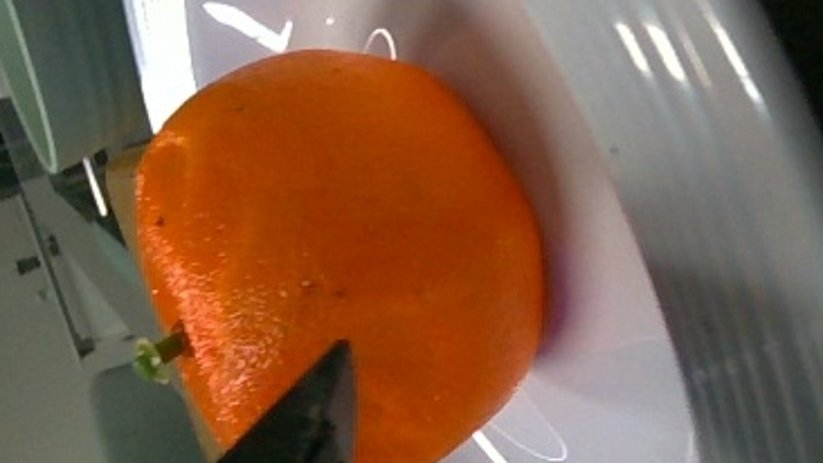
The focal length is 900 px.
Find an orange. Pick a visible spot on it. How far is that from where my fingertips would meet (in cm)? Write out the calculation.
Where the fingertips would meet: pixel (566, 365), depth ≈ 10.0 cm
Orange: pixel (327, 198), depth ≈ 12.5 cm
Forward = object depth - fingertip depth = 12.5 - 10.0 = 2.5 cm
Right of the fingertips ≈ -3.1 cm
Down from the fingertips ≈ -1.8 cm
Total distance = √(forward² + right² + down²) = √(2.5² + (-3.1)² + (-1.8)²) = 4.4 cm
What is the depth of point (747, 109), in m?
0.063
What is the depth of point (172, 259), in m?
0.131
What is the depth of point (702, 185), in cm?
6.9
